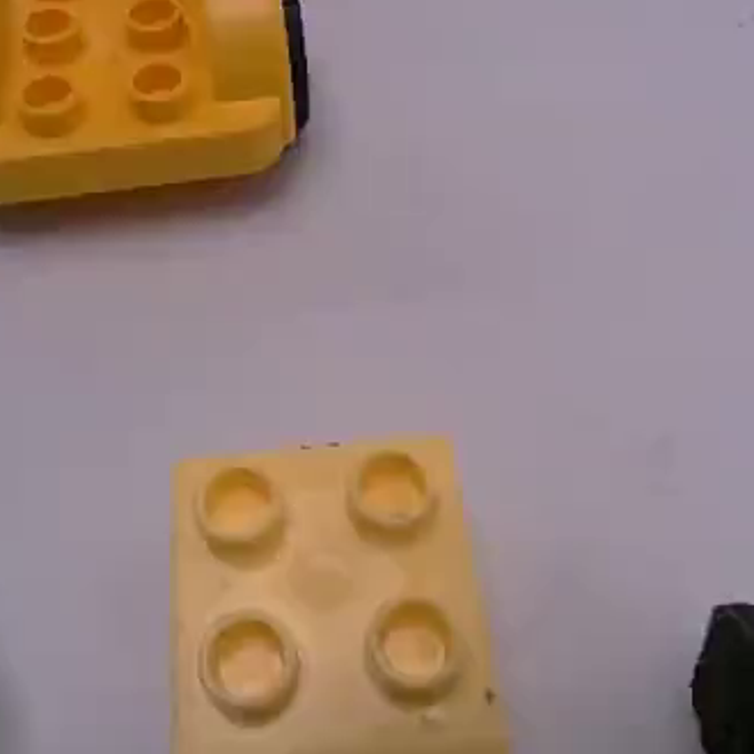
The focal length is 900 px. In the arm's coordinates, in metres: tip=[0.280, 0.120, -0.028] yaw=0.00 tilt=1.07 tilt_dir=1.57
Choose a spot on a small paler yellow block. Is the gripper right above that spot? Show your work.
Small paler yellow block: at (340, 711)
Where the gripper would land: (325, 660)
Offset right in the image ≈ 0.002 m
Offset up in the image ≈ -0.006 m
Image right, in the arm's axes = (cos(yaw), sin(yaw)) = (cos(0.00), sin(0.00)) = (1.000, 0.000)
Image up, in the arm's axes = (-sin(yaw), cos(yaw)) = (0.000, 1.000)
Move = offset right × image right + offset up × image up = 0.002 × (1.000, 0.000) + (-0.006) × (0.000, 1.000) = (0.002, -0.006) m
Target = tip + move = (0.280, 0.120) + (0.002, -0.006) = (0.282, 0.114) m
Distance to move = √(0.002² + (-0.006)²) = 0.006 m
Lined up (within 0.02 m)? 0.006 < 0.02, so yes
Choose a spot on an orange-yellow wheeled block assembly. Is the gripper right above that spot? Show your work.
Orange-yellow wheeled block assembly: at (104, 40)
Where the gripper would land: (325, 660)
Offset right in the image ≈ -0.034 m
Offset up in the image ≈ 0.093 m
Image right, in the arm's axes = (cos(yaw), sin(yaw)) = (cos(0.00), sin(0.00)) = (1.000, 0.000)
Image up, in the arm's axes = (-sin(yaw), cos(yaw)) = (0.000, 1.000)
Move = offset right × image right + offset up × image up = -0.034 × (1.000, 0.000) + 0.093 × (0.000, 1.000) = (-0.034, 0.093) m
Target = tip + move = (0.280, 0.120) + (-0.034, 0.093) = (0.246, 0.213) m
Distance to move = √((-0.034)² + 0.093²) = 0.099 m
Lined up (within 0.02 m)? 0.099 ≥ 0.02, so no
